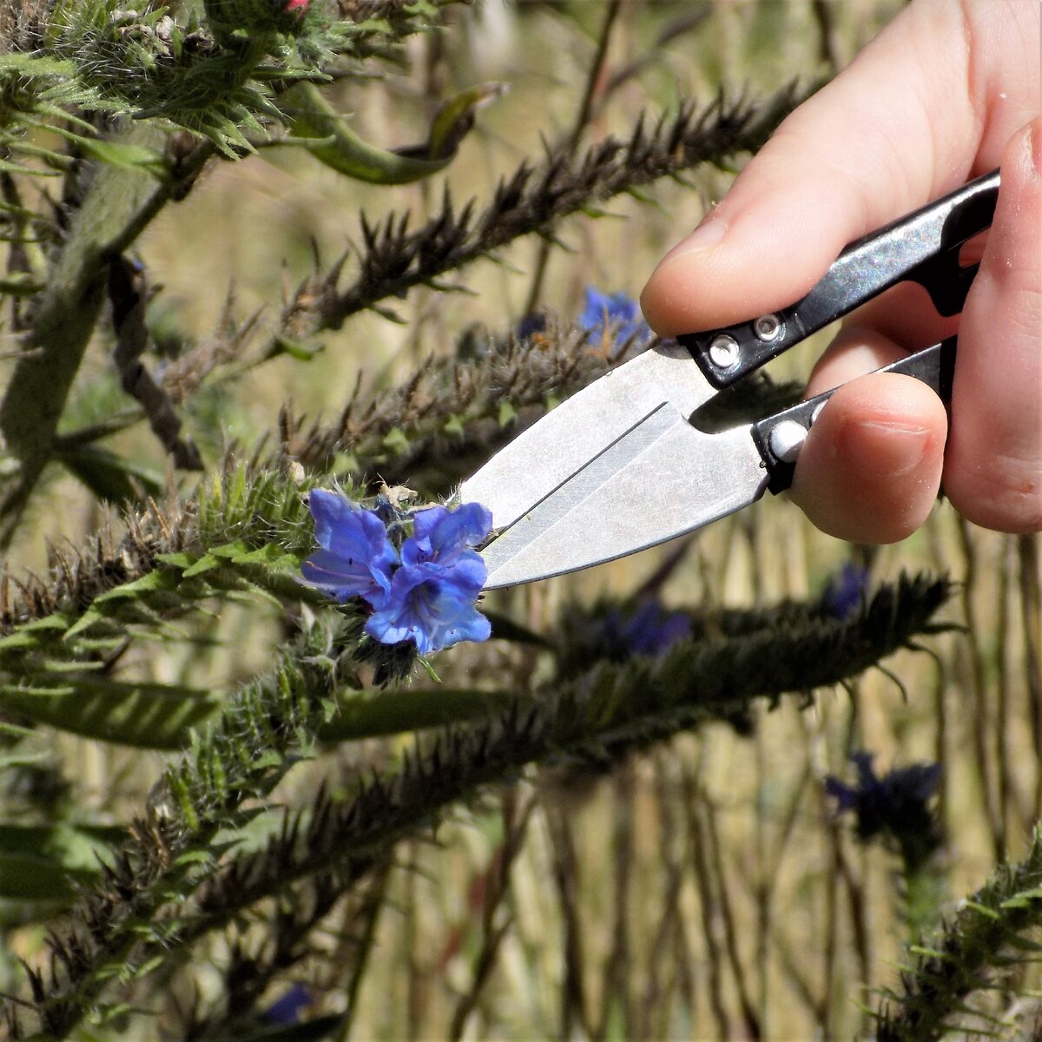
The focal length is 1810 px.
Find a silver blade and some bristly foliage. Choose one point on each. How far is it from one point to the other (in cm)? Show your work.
Silver blade: pixel (630, 500), depth ≈ 23.0 cm
Bristly foliage: pixel (530, 207), depth ≈ 24.7 cm
Offset in the image plane ≈ 4.2 cm
Depth offset = 24.7 - 23.0 = 1.7 cm
Distance = √(offset in the image plane² + depth offset²) = √(4.2² + 1.7²) = 4.5 cm
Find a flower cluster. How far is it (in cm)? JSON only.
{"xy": [403, 572], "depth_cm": 19.4}
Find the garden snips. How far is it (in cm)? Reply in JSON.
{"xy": [655, 396], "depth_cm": 23.5}
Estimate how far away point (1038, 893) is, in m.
0.210
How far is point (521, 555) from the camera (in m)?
0.223
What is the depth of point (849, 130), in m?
0.250
